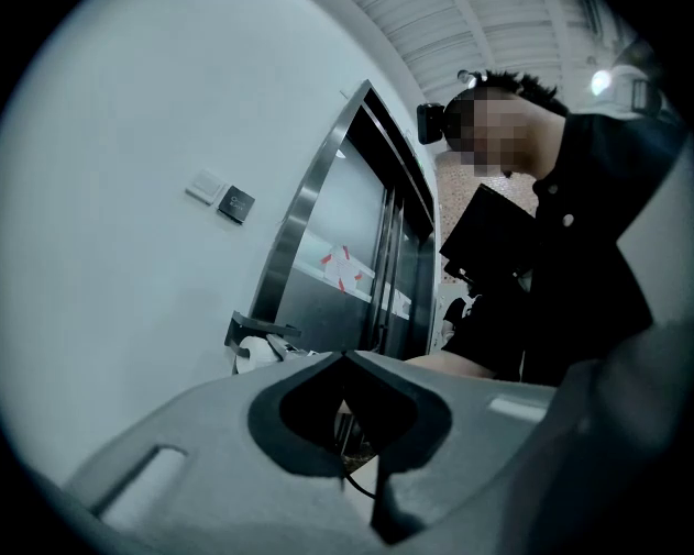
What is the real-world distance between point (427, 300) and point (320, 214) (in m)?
1.709

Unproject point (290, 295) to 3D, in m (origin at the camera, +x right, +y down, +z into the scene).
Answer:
(-0.268, 0.085, 0.767)

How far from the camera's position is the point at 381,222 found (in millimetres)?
1485

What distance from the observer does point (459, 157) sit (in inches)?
122.58

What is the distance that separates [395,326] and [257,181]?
1617 millimetres

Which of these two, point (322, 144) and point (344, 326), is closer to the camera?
point (322, 144)

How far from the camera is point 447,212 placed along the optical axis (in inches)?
112.98

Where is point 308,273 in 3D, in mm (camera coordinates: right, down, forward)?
(-201, -23, 852)

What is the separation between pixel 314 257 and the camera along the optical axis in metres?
0.883

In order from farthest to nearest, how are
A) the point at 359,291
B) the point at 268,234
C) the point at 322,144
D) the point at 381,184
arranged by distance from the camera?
1. the point at 381,184
2. the point at 359,291
3. the point at 322,144
4. the point at 268,234

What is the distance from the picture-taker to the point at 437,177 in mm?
3322

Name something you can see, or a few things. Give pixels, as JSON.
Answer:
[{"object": "roll", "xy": [255, 353]}]

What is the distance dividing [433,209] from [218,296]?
294.1 cm

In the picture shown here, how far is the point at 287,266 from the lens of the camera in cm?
51.4

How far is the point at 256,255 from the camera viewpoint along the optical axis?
479 mm

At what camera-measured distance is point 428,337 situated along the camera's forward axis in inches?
70.62

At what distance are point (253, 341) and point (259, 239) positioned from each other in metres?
0.318

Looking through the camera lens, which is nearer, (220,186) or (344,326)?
(220,186)
